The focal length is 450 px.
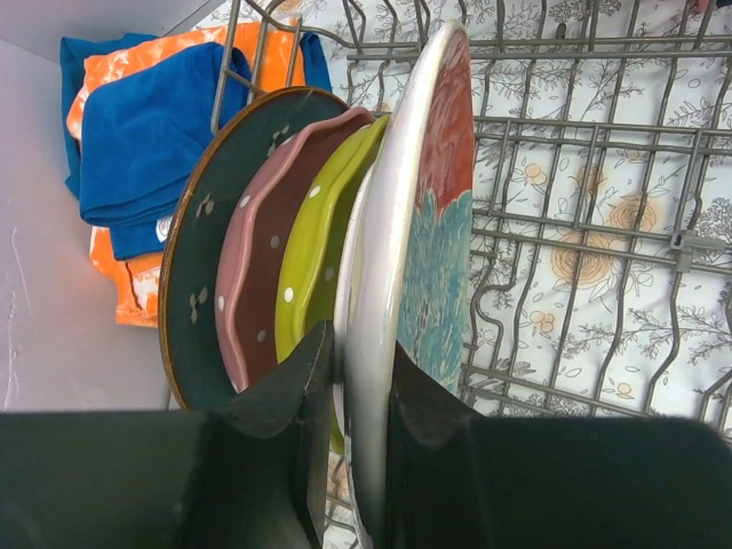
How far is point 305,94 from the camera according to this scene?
238 millimetres

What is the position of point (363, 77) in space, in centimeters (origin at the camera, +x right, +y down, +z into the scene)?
(0.5, -17.2, 38.3)

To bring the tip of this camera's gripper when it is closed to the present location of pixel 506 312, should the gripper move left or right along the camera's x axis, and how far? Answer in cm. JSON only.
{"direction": "right", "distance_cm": 11.1}

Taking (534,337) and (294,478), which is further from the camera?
(534,337)

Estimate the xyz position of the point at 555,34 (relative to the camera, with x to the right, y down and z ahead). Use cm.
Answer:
(14.2, -17.5, 31.8)

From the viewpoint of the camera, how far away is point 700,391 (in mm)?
280

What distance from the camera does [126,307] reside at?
0.43 metres

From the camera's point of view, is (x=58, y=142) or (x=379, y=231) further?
(x=58, y=142)

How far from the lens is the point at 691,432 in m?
0.03

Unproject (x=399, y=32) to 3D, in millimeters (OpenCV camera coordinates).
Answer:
(35, -204, 370)

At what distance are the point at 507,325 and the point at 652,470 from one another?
1.027 feet

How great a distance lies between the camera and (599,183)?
0.31m

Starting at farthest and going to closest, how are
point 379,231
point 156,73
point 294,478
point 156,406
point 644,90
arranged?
point 156,406 → point 156,73 → point 644,90 → point 379,231 → point 294,478

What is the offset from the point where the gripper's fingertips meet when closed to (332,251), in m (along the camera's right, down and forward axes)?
(-0.009, -0.029, 0.032)

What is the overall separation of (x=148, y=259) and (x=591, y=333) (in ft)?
1.19

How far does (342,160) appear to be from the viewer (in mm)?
195

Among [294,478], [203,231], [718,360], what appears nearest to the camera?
[294,478]

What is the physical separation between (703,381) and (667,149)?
149mm

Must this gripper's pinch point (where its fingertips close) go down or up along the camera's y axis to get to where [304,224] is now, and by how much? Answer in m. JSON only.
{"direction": "up", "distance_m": 0.040}

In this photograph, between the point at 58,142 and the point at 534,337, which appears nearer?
the point at 534,337

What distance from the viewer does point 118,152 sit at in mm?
378

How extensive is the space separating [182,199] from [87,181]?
254mm

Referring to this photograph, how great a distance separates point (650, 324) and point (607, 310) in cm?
2.6

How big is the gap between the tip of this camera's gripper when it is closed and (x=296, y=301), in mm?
40

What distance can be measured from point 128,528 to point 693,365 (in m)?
0.34

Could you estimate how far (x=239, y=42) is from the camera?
14.42 inches

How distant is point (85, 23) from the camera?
0.45m
